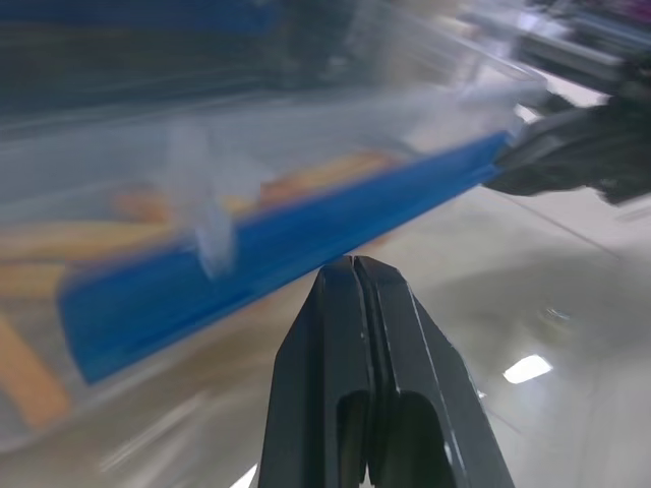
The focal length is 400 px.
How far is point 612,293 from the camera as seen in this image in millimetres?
226

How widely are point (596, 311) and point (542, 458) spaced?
102 millimetres

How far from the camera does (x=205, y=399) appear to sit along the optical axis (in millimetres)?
136

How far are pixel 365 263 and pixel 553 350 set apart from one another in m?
0.151

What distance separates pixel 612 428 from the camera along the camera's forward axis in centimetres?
16.3

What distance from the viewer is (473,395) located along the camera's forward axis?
0.197ft

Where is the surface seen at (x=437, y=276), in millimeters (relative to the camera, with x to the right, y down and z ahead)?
(58, 16, 208)

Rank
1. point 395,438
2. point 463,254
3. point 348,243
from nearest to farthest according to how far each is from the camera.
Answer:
point 395,438 < point 348,243 < point 463,254

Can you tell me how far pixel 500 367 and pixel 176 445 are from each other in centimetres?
13.5

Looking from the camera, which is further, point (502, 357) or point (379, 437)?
point (502, 357)

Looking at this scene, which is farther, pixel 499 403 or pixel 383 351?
pixel 499 403

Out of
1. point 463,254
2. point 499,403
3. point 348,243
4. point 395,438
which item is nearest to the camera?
point 395,438

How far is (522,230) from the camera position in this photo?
0.255 metres

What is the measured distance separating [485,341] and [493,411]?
35 mm

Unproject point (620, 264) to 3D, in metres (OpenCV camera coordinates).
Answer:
(0.185, 0.012, 0.249)

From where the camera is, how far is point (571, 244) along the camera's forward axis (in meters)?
0.254

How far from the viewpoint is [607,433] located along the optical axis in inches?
6.35

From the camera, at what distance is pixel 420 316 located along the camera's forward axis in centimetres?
7.0

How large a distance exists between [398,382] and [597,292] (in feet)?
0.716

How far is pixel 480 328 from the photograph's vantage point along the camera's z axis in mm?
189

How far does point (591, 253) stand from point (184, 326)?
0.850ft

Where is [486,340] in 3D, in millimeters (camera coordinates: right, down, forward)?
(75, 44, 186)
